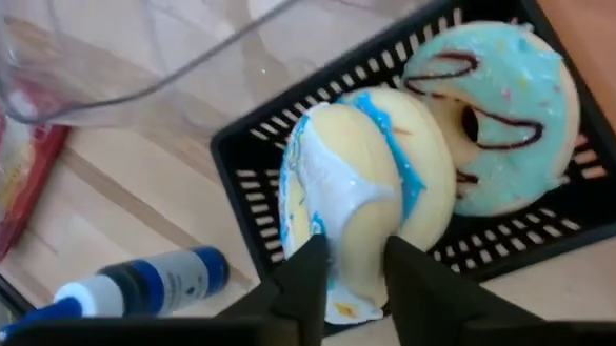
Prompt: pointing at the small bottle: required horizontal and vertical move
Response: left 9.9cm; down 5.0cm

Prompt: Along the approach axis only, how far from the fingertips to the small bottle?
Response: around 5.0cm

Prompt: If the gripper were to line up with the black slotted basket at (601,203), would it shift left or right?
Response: right

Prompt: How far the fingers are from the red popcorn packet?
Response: around 32.7cm

